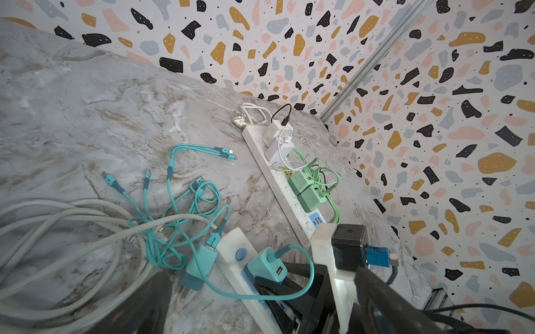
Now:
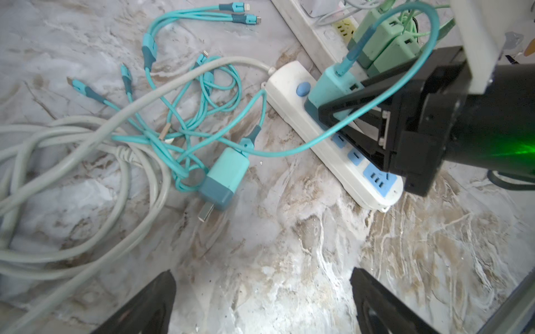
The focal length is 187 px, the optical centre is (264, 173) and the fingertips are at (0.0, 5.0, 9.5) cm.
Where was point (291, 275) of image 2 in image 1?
[242, 332]
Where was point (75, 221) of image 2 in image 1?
[90, 270]
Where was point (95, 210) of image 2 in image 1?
[107, 263]
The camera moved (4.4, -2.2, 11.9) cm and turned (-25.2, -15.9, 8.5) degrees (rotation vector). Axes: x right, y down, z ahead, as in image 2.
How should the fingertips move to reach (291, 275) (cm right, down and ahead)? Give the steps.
In image 1: (242, 332)
Lens distortion: small
Corrected for the turn = (242, 332) rotated by (25.2, 15.9, -8.5) degrees = (308, 223)
Parallax in y = 223 - 275 = -52 px
Pixels from centre = 223 - 173 = 50 px
Depth = (focal length * move down - pixels from centre * move ahead) / parallax = (187 * (-2.2) - 50 * 11.9) / (-52) = (-411.4 - 595) / (-52) = -1006.4 / (-52) = 19.4 cm
Right of the camera ~ 2.8 cm
Down from the camera ~ 9.9 cm
From the fingertips = (right, down, depth) - fingertips = (2.8, 9.9, 19.4) - (0.0, 5.0, 9.5) = (2.8, 4.9, 9.9) cm
If I closed now, would that point be between the fingertips? no
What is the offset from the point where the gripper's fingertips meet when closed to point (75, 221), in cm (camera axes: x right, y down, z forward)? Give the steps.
In image 1: (90, 270)
Lens distortion: small
Corrected for the turn = (90, 270) rotated by (25.2, 15.9, -8.5) degrees = (188, 187)
Parallax in x = 188 - 75 = 113 px
Pixels from centre = 188 - 264 = -76 px
Depth = (focal length * move right - pixels from centre * move ahead) / parallax = (187 * 4.4 - (-76) * 11.9) / 113 = (822.8 - (-904.4)) / 113 = 1727.2 / 113 = 15.3 cm
Right of the camera ~ -15.5 cm
Down from the camera ~ 3.7 cm
From the fingertips = (right, down, depth) - fingertips = (-15.5, 3.7, 15.3) - (0.0, 5.0, 9.5) = (-15.5, -1.3, 5.8) cm
If I closed now, would that point be between the fingertips? no
